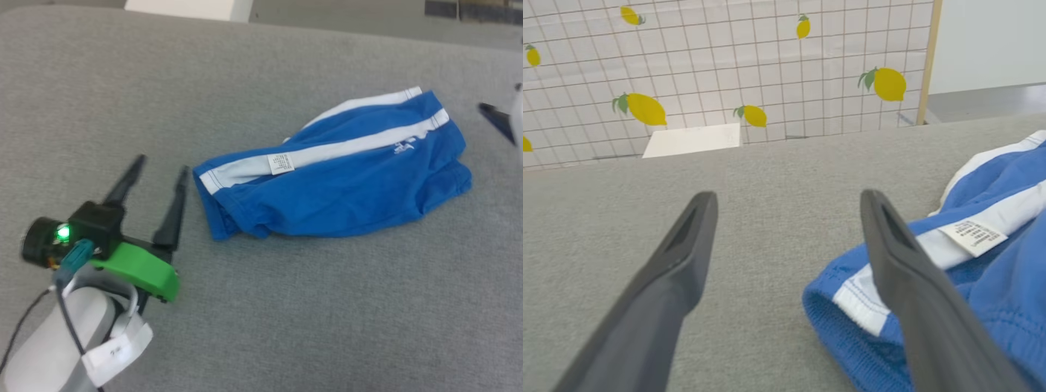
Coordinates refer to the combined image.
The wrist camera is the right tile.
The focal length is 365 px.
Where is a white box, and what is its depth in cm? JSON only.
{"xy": [692, 139], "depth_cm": 86.6}
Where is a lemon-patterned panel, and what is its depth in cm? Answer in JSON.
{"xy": [656, 33], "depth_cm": 78.1}
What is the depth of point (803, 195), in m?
0.31
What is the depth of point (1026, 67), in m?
1.06
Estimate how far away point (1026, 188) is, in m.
0.24
